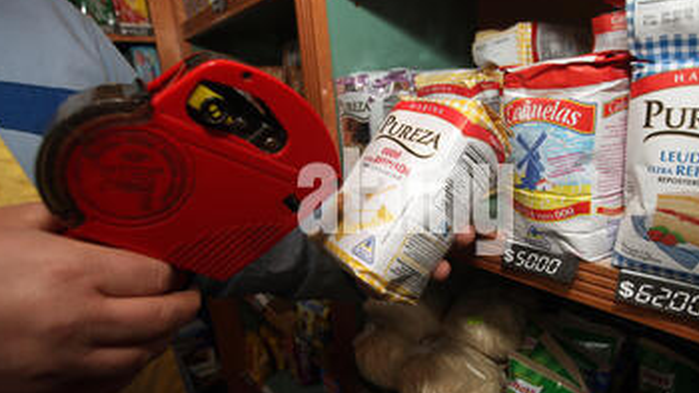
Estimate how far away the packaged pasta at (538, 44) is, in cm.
58.2
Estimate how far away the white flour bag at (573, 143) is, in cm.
45.0
